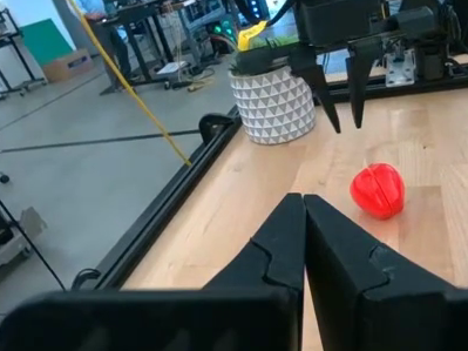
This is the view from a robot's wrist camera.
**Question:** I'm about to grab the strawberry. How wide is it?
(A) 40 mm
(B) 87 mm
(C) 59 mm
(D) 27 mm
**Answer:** C

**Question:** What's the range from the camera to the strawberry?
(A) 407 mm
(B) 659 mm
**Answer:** A

